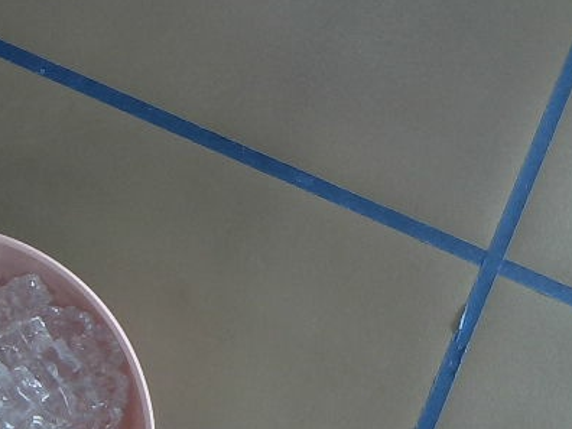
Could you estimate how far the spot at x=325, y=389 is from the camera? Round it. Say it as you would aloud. Fifteen inches
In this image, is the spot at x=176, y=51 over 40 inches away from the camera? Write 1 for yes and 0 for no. 0
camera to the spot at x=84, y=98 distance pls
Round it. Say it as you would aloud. Fifteen inches
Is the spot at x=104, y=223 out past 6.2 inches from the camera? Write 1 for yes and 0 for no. 1
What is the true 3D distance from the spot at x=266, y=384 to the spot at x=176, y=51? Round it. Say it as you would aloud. Eight inches
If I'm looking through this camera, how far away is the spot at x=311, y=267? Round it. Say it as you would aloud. Fifteen inches
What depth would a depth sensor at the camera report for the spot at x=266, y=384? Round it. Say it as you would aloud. Fifteen inches
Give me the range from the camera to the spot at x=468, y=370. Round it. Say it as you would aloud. Fifteen inches
